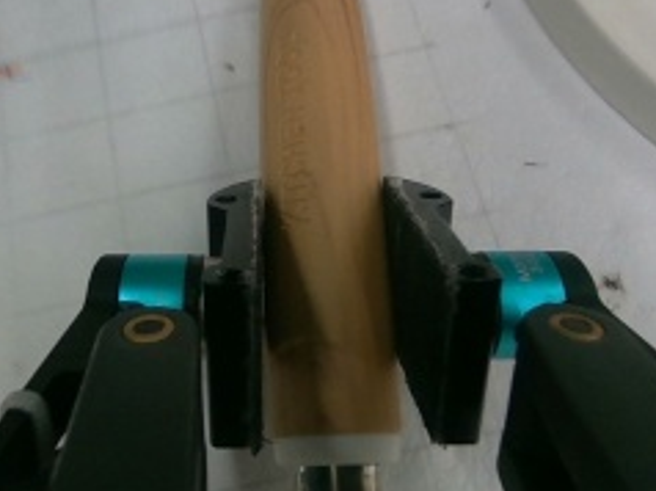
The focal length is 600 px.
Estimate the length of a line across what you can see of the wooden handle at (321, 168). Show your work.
True span ~ 1.8 cm
Edges: (262, 170), (378, 167)
Span in the image = sqrt((378 - 262)**2 + (170 - 167)**2) = 116 px
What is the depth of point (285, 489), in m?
0.101
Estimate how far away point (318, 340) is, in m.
0.081
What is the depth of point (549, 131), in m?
0.122
